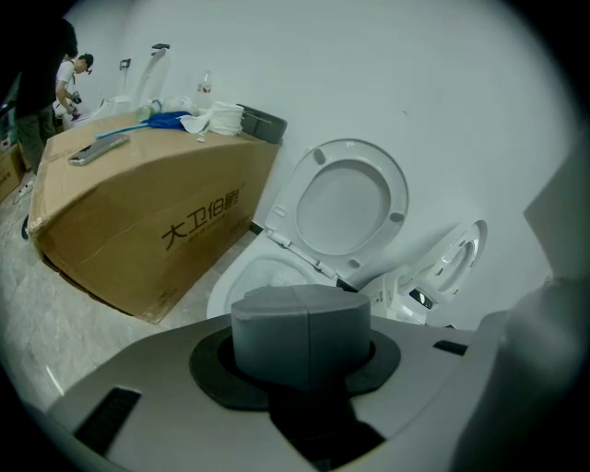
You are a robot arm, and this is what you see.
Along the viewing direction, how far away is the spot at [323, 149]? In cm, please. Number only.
32.1
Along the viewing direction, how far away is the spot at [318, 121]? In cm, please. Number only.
48.6
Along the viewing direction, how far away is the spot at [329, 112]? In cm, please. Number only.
45.1
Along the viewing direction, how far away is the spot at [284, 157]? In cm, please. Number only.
62.1
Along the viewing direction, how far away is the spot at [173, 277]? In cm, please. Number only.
41.4
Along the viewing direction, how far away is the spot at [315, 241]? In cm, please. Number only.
46.2
